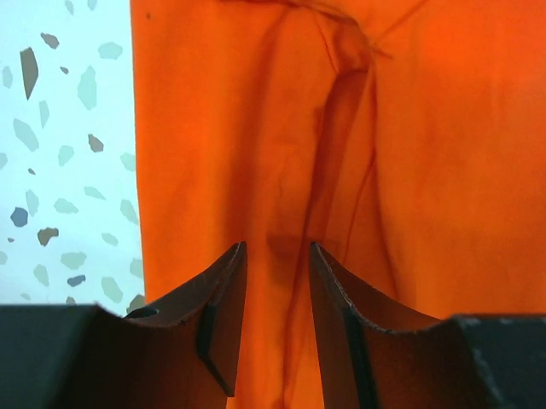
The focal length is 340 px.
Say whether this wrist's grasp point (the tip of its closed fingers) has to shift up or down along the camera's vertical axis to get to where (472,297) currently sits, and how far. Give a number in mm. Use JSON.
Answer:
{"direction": "down", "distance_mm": 20}

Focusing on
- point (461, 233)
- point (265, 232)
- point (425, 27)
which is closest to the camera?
point (425, 27)

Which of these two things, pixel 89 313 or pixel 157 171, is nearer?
pixel 89 313

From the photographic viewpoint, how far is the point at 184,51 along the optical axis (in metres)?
0.15

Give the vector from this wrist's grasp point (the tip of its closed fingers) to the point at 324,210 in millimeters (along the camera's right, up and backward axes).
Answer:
(21, 18, -1)

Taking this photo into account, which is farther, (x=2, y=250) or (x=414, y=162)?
(x=2, y=250)

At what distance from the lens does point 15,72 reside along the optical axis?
183 millimetres

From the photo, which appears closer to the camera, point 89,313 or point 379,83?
point 89,313

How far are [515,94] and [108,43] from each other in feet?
0.59

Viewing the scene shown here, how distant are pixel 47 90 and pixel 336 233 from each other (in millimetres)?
173

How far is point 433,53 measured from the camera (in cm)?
11.5

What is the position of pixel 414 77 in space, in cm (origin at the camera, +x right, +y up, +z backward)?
(4.7, 4.7, -11.8)

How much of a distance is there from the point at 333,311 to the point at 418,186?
72 millimetres

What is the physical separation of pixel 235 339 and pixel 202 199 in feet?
0.25

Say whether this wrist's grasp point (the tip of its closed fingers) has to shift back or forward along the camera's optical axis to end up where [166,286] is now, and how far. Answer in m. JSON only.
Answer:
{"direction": "forward", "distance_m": 0.035}

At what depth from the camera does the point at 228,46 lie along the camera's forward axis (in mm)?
140

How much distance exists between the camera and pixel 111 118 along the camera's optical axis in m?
0.18

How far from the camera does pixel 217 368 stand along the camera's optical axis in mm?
79

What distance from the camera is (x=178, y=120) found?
6.11 inches

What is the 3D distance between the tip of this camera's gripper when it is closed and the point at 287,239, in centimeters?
1.1

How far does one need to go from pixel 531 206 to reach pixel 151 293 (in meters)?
0.19

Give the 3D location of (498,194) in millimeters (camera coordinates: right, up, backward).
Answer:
(85, 6, -129)

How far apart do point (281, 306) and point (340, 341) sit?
0.10 meters

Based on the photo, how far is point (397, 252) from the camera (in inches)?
5.52

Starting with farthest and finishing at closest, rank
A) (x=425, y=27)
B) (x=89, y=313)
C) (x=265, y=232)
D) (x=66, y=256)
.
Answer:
(x=66, y=256)
(x=265, y=232)
(x=425, y=27)
(x=89, y=313)

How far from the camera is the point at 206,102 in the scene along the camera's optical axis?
15.0 cm

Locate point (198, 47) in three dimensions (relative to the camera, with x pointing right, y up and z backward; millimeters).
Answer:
(-36, 71, -146)
